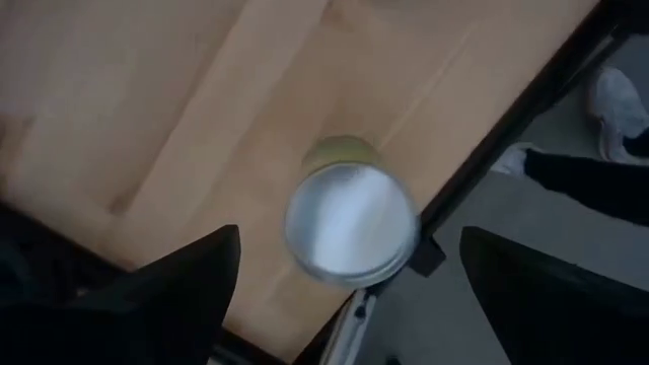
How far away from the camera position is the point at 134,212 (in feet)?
0.888

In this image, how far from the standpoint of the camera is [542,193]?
1.133 meters

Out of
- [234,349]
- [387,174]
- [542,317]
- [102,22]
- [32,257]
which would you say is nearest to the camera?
[542,317]

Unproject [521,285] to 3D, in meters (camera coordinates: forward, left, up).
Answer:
(0.079, -0.047, -0.024)

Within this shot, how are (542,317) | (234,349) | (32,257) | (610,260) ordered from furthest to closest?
(610,260)
(234,349)
(32,257)
(542,317)

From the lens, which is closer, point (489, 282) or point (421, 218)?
point (489, 282)

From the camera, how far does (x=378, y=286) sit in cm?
29.3

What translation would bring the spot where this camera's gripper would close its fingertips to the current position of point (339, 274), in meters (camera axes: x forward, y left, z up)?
(0.071, 0.003, -0.030)

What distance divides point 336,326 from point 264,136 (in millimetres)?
176

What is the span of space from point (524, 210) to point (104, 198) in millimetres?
1259

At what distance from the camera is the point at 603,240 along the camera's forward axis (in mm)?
1191

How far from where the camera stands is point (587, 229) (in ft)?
3.864

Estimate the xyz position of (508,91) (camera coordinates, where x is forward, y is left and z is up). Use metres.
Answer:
(0.241, -0.135, 0.070)

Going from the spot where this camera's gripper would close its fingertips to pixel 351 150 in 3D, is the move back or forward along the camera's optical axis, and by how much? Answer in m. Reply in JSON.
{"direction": "forward", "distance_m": 0.093}

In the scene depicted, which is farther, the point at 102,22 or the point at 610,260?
the point at 610,260

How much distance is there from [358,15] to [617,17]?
0.171m

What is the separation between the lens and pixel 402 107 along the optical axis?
245 mm

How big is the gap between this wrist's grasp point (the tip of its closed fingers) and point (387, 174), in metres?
0.064

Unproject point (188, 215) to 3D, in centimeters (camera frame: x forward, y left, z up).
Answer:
(27.2, 11.5, -2.5)

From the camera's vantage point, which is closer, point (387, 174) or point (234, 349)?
point (387, 174)

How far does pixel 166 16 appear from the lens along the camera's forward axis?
8.90 inches

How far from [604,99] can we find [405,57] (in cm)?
126.8

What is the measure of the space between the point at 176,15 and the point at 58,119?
0.123 m

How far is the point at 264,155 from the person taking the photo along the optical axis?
256 millimetres

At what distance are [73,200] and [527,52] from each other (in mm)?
370

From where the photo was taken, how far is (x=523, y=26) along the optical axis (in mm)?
228

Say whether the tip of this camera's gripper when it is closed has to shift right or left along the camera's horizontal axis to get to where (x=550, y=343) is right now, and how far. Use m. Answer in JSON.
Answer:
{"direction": "right", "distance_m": 0.039}
